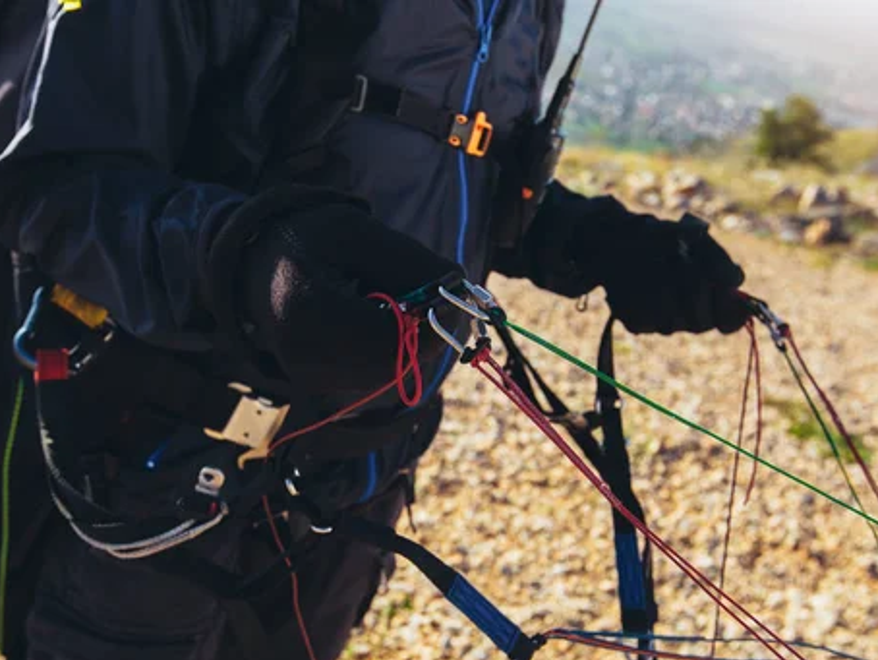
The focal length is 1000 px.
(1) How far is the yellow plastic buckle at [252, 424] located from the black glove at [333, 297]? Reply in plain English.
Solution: The distance is about 26.1 cm.
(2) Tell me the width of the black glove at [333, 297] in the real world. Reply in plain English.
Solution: Somewhere near 14.0 cm.
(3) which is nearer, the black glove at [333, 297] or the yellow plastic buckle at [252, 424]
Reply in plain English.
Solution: The nearer one is the black glove.
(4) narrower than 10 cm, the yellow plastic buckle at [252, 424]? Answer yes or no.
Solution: Yes
